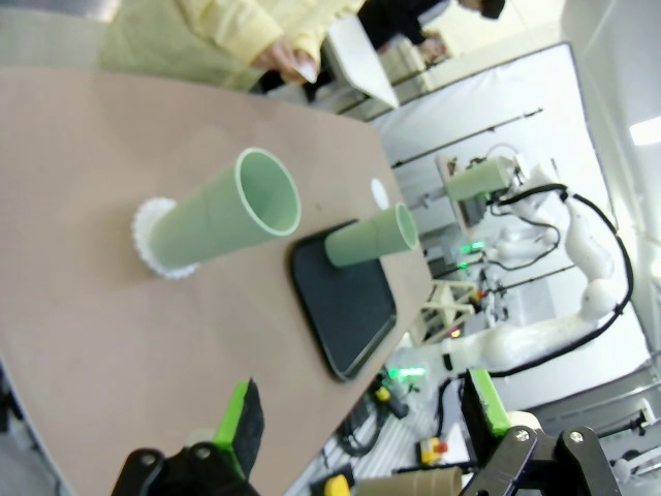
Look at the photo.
Comparing the point at (x=250, y=259) and the point at (x=493, y=307), the more distant object is the point at (x=493, y=307).
The point at (x=362, y=160) has a depth from the camera of 1029 mm.
Between the point at (x=473, y=290) and the point at (x=129, y=62), the more distant from the lens is the point at (x=473, y=290).
The camera depth at the point at (x=225, y=219) is 324 mm.
The point at (x=637, y=109) sits 2375 mm from the camera.
The point at (x=493, y=307) and the point at (x=473, y=290) sit about 454 mm from each other.
